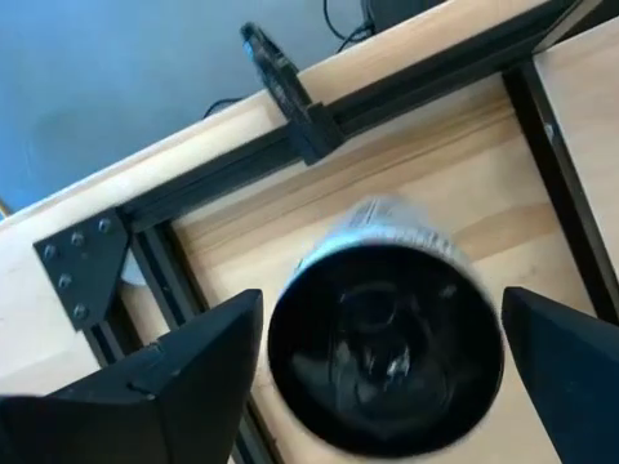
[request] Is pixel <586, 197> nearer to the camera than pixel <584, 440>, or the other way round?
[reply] Pixel <584, 440>.
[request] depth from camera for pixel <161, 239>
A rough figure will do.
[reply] 25 cm.
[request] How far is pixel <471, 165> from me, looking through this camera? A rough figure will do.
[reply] 22 cm.
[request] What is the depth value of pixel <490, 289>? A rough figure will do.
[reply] 23 cm.
